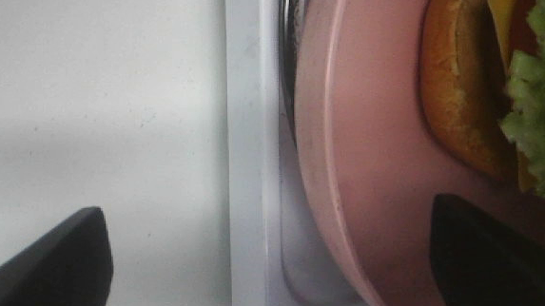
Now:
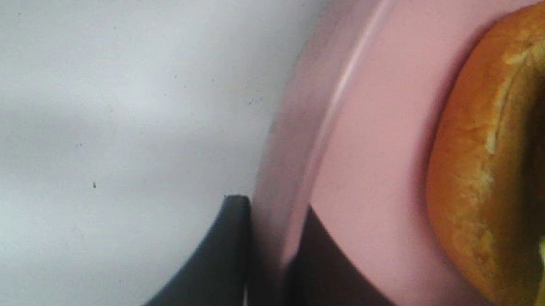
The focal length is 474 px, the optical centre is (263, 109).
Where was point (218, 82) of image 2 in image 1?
[109, 126]
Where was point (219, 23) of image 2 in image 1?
[90, 60]
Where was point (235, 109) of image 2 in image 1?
[140, 150]
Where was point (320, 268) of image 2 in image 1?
on the gripper
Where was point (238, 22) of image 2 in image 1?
[114, 53]
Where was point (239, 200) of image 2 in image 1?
on the gripper
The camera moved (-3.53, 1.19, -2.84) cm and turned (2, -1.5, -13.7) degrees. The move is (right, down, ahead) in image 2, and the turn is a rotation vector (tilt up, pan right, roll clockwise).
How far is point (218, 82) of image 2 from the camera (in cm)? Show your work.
Same point in image 1: (109, 126)
Lens distortion: small
Without the rotation = (109, 126) rotated by (-2, 1.5, 13.7) degrees = (121, 107)
Parallax in x = 121 - 218 = -97 px
Pixels from centre = 121 - 263 = -142 px
Depth = (focal length * move right - pixels from centre * move ahead) / parallax = (474 * (-3.53) - (-142) * (-2.84)) / (-97) = (-1673.22 - 403.28) / (-97) = -2076.5 / (-97) = 21.4 cm
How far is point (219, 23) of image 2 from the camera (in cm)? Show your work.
Same point in image 1: (90, 60)
Lens distortion: small
Without the rotation = (90, 60) rotated by (-2, 1.5, 13.7) degrees = (119, 39)
Parallax in x = 119 - 219 = -100 px
Pixels from centre = 119 - 263 = -144 px
Depth = (focal length * move right - pixels from centre * move ahead) / parallax = (474 * (-3.53) - (-144) * (-2.84)) / (-100) = (-1673.22 - 408.96) / (-100) = -2082.18 / (-100) = 20.8 cm
